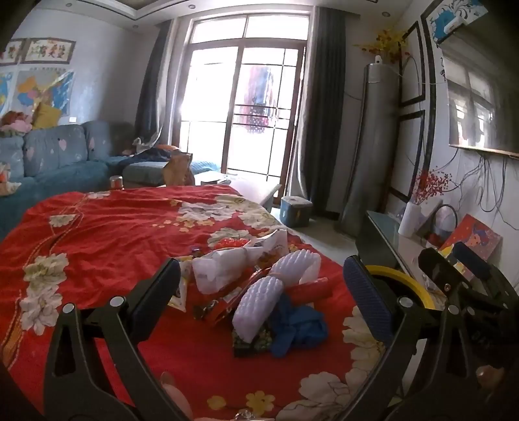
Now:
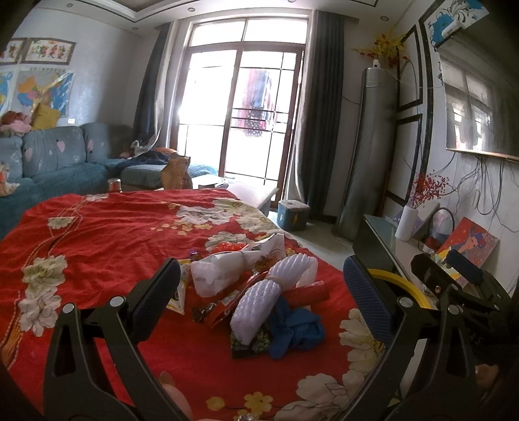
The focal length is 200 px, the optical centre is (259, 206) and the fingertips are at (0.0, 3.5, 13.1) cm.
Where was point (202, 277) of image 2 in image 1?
[204, 274]
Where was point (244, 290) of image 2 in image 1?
[246, 287]
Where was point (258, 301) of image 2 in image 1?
[260, 299]
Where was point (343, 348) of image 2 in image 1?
[346, 346]
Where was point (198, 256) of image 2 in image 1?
[200, 252]
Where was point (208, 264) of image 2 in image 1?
[210, 260]
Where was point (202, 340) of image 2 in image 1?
[203, 338]
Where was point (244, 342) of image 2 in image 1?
[246, 340]
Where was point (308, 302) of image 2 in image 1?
[311, 300]
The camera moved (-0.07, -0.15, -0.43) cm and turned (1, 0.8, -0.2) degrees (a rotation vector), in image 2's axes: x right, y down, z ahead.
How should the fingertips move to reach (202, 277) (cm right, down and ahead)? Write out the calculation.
Match in image 1: (204, 274)
Lens distortion: small
Without the rotation = (204, 274) rotated by (-1, -0.8, 0.2) degrees = (200, 278)
Shift in x = 200 − 202 = -2 px, too small to triangulate
Depth ≈ 23.3 cm
Right of the camera ≈ -7.1 cm
Down from the camera ≈ 9.0 cm
From the fingertips = (right, down, depth) − fingertips = (-7.1, 9.0, 23.3) − (0.0, 3.5, 13.1) = (-7.1, 5.5, 10.2) cm
If I closed now, would that point be between the fingertips? no
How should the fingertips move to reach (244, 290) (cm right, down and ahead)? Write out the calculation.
Match in image 1: (246, 287)
Lens distortion: small
Without the rotation = (246, 287) rotated by (-1, -0.8, 0.2) degrees = (243, 291)
Shift in x = 243 − 244 = -1 px, too small to triangulate
Depth ≈ 23.0 cm
Right of the camera ≈ -1.8 cm
Down from the camera ≈ 10.3 cm
From the fingertips = (right, down, depth) − fingertips = (-1.8, 10.3, 23.0) − (0.0, 3.5, 13.1) = (-1.8, 6.8, 9.9) cm
If I closed now, would that point be between the fingertips? no
